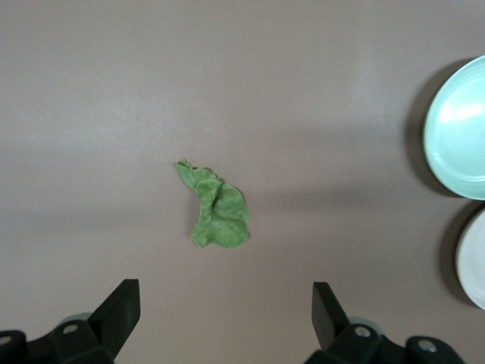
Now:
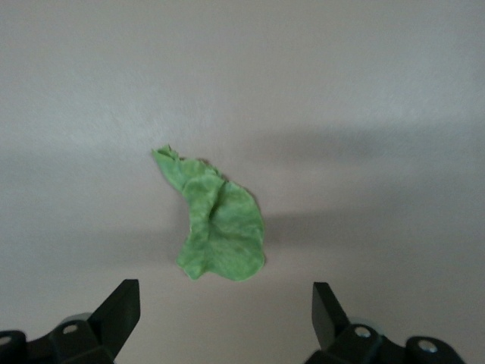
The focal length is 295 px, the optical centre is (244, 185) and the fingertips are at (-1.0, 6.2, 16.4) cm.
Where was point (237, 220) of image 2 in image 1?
[230, 208]
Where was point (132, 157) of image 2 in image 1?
[160, 166]
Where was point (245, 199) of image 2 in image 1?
[235, 194]
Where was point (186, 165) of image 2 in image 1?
[197, 172]
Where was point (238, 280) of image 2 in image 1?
[231, 248]
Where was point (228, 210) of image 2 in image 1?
[224, 201]
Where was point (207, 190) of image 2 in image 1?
[210, 188]
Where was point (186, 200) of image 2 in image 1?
[197, 195]
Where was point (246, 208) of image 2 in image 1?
[236, 200]
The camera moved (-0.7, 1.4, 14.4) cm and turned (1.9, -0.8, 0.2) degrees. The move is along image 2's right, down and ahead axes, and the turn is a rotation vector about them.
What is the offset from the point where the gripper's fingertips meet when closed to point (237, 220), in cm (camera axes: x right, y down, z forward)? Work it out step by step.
Same point in image 1: (230, 208)
Lens distortion: small
Corrected for the turn = (230, 208) rotated by (-1.9, 0.8, -0.2) degrees = (234, 218)
Parallax in x = 234 - 237 = -3 px, too small to triangulate
Depth ~ 27.7 cm
Right of the camera = (x - centre x) * depth / focal length = (237 - 244) * 27.7 / 295 = -0.7 cm
Down from the camera = (y - centre y) * depth / focal length = (220 - 185) * 27.7 / 295 = 3.3 cm
From the fingertips = (right, down, depth) - fingertips = (-0.7, 3.3, 27.7) - (-1.0, 6.2, 16.4) = (0.3, -2.9, 11.3) cm
Is that point where the fingertips would close? no
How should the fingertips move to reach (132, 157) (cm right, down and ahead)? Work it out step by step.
Same point in image 1: (160, 166)
Lens distortion: small
Corrected for the turn = (160, 166) rotated by (-1.9, 0.8, -0.2) degrees = (165, 176)
Parallax in x = 165 - 132 = 33 px
Pixels from centre = 165 - 244 = -79 px
Depth = (focal length * move right - pixels from centre * move ahead) / parallax = (295 * (-0.7) - (-79) * 14.4) / 33 = (-206.5 - (-1137.6)) / 33 = 931.1 / 33 = 28.2 cm
Right of the camera ~ -10.9 cm
Down from the camera ~ -2.7 cm
From the fingertips = (right, down, depth) - fingertips = (-10.9, -2.7, 28.2) - (-1.0, 6.2, 16.4) = (-9.9, -8.9, 11.8) cm
Is that point where the fingertips would close? no
